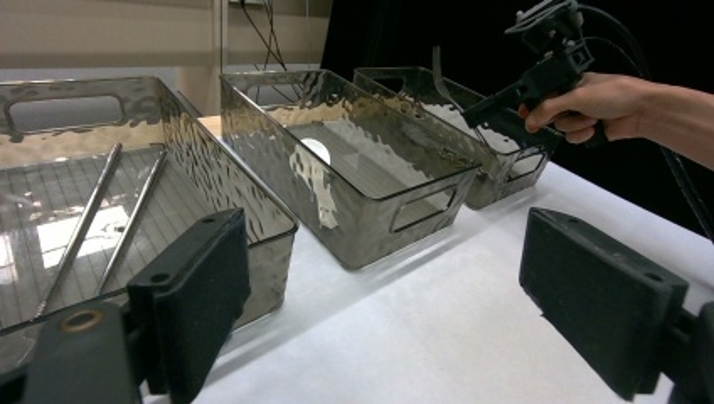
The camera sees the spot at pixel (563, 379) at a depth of 26.3 centimeters.
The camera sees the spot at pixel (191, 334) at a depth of 7.1 centimeters.
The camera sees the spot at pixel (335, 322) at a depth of 26.5 centimeters.
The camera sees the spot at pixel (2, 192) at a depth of 29.8 centimeters.
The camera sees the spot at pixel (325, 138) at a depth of 49.5 centimeters.
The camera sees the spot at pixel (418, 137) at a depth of 40.5 centimeters.
